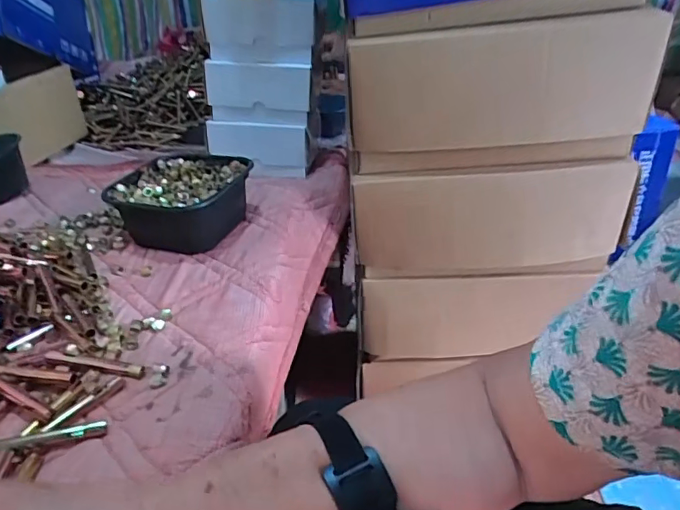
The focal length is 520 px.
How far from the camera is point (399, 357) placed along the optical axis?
88.8 centimetres

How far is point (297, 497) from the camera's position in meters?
0.290

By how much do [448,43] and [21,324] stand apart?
1.966 feet

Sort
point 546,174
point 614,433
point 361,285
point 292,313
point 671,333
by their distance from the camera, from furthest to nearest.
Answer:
point 361,285 → point 546,174 → point 292,313 → point 614,433 → point 671,333

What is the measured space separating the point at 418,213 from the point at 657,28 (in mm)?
363

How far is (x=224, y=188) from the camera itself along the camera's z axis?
64.9 cm

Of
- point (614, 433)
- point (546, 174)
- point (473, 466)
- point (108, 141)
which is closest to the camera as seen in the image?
point (614, 433)

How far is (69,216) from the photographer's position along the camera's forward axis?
746 millimetres

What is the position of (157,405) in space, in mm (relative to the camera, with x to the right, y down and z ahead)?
(-157, 130, 438)

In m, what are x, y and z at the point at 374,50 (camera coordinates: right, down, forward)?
(0.044, -0.264, 0.677)

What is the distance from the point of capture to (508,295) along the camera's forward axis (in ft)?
2.747

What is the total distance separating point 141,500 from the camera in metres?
0.269

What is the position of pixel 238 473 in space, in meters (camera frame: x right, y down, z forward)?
(-0.057, 0.123, 0.289)

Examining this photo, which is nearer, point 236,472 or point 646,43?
point 236,472

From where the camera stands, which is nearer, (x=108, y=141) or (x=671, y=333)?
(x=671, y=333)

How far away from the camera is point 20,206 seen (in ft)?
2.547

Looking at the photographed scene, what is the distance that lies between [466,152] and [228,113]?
0.383 meters

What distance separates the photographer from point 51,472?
38.3cm

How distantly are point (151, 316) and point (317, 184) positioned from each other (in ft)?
1.256

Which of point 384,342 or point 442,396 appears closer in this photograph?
point 442,396

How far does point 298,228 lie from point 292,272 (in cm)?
8.7

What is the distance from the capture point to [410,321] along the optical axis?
862 millimetres

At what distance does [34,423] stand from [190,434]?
0.135 meters
